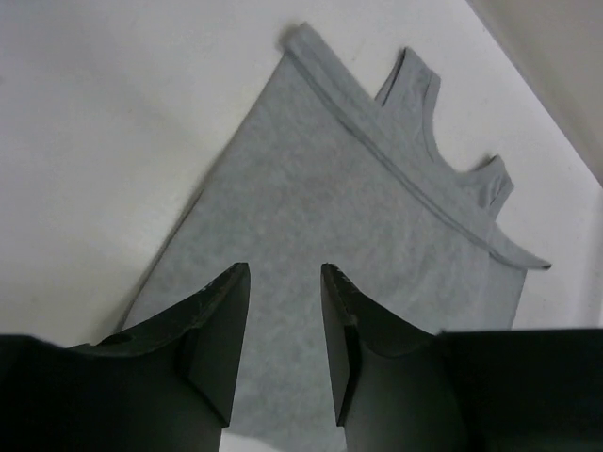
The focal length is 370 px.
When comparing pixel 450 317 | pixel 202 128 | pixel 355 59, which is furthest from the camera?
pixel 450 317

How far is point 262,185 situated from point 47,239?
12.9 centimetres

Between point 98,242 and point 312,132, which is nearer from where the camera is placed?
point 98,242

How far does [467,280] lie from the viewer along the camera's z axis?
0.379 meters

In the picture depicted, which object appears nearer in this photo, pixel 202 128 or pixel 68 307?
pixel 68 307

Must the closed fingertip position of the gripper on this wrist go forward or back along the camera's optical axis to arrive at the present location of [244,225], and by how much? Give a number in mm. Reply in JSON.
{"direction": "forward", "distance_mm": 96}

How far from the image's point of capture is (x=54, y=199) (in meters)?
0.188

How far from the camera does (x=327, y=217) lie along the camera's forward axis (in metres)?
0.283

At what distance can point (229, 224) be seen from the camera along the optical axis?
0.785ft

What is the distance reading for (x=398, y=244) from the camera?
0.324 metres

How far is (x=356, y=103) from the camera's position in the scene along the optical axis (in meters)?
0.302

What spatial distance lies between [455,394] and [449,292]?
36.0 cm

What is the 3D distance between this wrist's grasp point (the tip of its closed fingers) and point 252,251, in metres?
0.101

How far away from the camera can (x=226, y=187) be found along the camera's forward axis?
239 millimetres

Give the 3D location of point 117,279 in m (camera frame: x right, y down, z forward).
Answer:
(-0.098, 0.027, 0.202)

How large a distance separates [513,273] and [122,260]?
0.423 metres

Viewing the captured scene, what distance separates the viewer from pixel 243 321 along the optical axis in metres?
0.141

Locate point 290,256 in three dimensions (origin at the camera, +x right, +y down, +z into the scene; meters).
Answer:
(-0.003, 0.018, 0.264)

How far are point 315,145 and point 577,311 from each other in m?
0.492

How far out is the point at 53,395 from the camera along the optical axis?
0.038m

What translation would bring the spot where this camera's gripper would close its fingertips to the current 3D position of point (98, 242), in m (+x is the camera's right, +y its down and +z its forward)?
(-0.102, -0.010, 0.049)

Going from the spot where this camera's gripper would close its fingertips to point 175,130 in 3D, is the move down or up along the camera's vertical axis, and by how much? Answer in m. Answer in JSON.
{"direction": "up", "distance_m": 0.078}

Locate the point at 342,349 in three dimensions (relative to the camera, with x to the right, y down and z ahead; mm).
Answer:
(11, 27, 82)

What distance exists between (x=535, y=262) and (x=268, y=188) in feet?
1.267

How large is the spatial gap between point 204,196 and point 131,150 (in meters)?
0.049

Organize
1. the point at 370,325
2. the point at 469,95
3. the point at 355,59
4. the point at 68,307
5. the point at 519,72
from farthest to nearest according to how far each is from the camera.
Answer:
the point at 519,72
the point at 469,95
the point at 355,59
the point at 68,307
the point at 370,325
